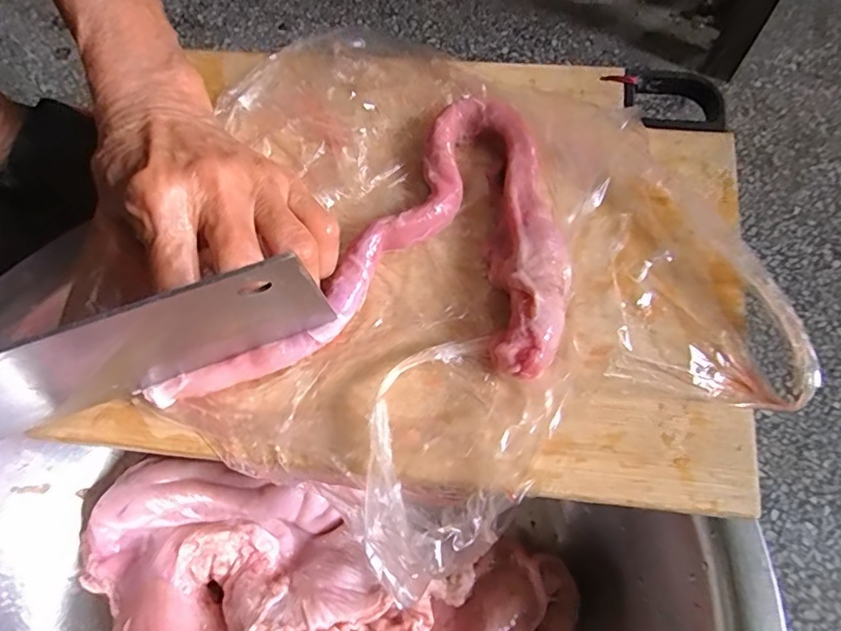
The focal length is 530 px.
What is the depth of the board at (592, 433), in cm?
25.8
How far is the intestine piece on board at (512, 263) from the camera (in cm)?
25.4
